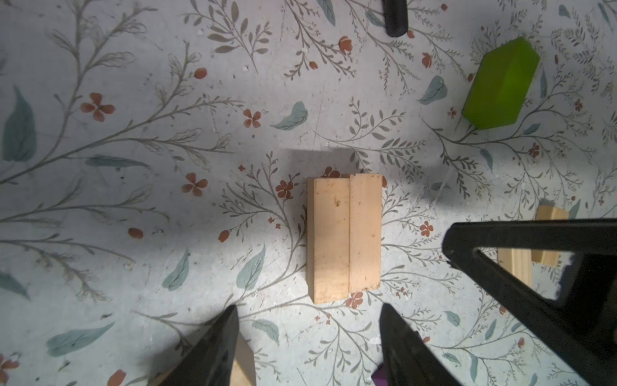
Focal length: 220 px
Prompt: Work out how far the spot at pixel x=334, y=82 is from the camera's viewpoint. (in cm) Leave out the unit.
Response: 16.2

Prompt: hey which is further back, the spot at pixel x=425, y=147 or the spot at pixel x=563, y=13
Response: spot at pixel x=563, y=13

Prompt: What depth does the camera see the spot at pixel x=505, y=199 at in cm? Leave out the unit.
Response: 22.9

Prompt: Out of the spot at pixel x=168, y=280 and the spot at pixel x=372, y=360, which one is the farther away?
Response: spot at pixel x=372, y=360

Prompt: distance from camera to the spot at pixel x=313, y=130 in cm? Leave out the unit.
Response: 16.0

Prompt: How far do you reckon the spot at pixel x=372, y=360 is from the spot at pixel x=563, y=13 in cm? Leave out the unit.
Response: 39.4

